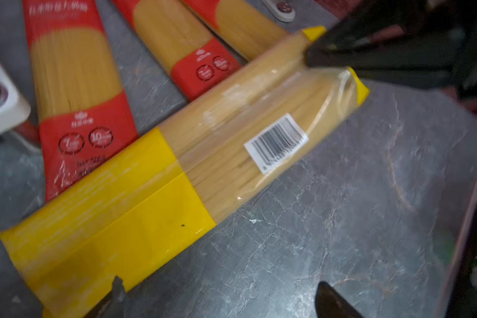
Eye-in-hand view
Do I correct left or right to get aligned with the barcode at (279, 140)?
Right, no doubt.
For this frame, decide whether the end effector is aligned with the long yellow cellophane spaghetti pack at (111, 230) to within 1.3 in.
No
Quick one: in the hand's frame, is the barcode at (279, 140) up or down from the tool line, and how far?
Shift 1.5 in up.
